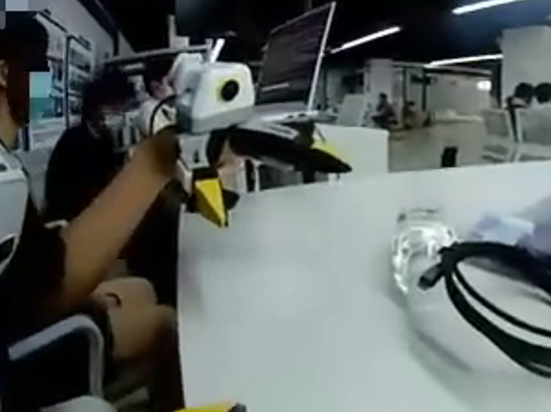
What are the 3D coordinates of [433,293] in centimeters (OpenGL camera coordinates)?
(13.2, -7.4, -30.5)

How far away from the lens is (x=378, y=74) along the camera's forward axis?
525.3 centimetres

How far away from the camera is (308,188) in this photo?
769 millimetres

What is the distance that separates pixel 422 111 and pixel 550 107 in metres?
2.783

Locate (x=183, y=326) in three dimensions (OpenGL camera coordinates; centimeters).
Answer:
(-8.1, -9.5, -30.9)

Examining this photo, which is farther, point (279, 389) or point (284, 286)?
point (284, 286)

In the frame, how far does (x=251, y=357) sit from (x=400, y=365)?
3.98 inches

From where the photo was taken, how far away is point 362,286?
338 mm

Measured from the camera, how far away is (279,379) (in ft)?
0.750

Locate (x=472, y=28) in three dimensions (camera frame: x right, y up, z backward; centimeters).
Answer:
(254.4, 258.8, -460.0)

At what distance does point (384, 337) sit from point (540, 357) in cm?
11.1

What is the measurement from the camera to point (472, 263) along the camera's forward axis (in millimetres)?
344

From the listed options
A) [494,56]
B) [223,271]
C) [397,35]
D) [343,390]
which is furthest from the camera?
[397,35]

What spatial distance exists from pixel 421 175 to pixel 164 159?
1.915 ft

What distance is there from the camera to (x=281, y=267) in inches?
15.75

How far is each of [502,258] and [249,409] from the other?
0.216 m

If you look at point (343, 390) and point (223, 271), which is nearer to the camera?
point (343, 390)

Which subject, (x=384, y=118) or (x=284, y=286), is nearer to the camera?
(x=284, y=286)

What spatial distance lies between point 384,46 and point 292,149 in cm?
546.6

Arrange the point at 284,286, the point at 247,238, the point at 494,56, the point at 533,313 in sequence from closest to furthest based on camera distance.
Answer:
the point at 533,313 → the point at 284,286 → the point at 247,238 → the point at 494,56

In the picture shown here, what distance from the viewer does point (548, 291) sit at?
24.6 cm

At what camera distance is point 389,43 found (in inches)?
202.18

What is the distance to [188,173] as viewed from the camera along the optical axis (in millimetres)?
354
